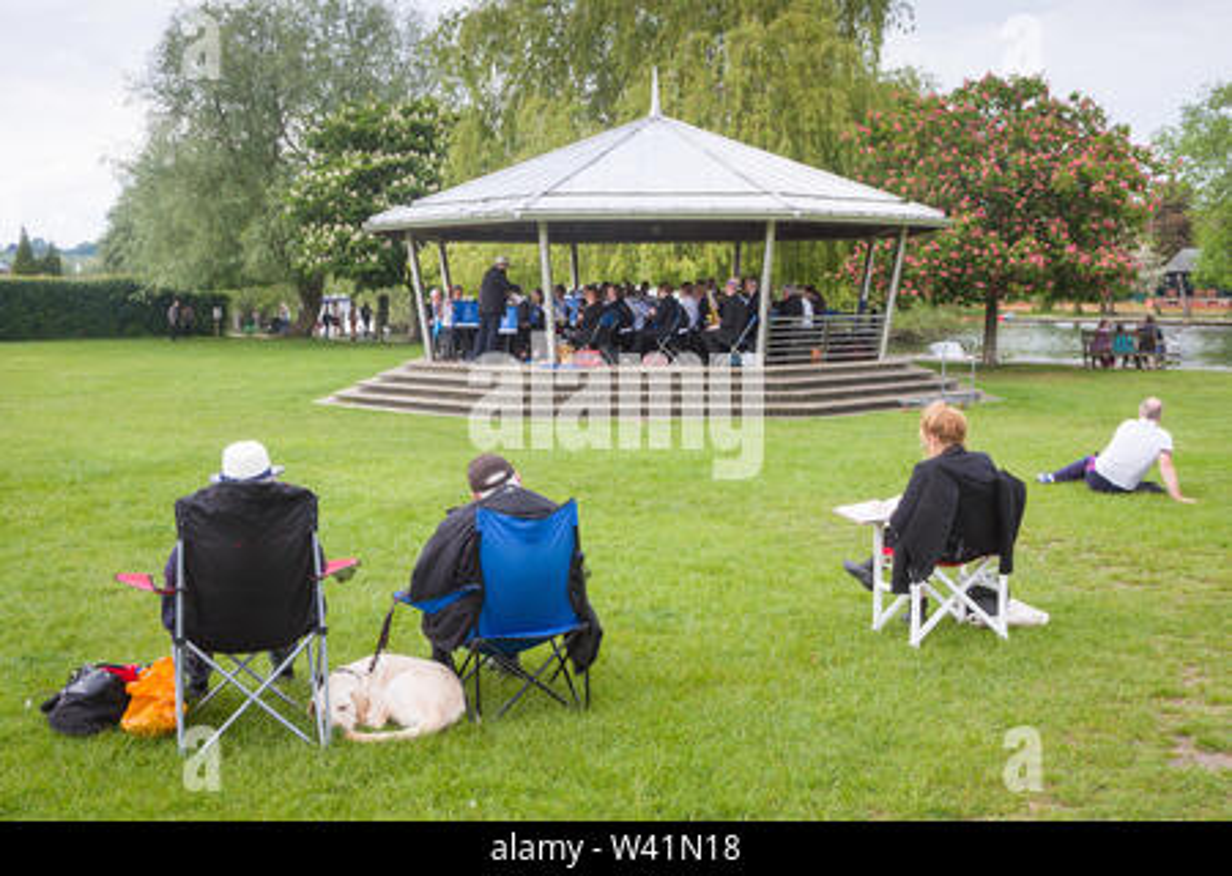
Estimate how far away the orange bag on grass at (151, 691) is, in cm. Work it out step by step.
Edges: (157, 658), (157, 736)
Real span ~ 36.2 cm
Span in the image = 736 - 658 = 78 px
Focal length ~ 1090 px
Distance = focal length * real span / span in the image = 1090 * 36.2 / 78 = 505.9 cm
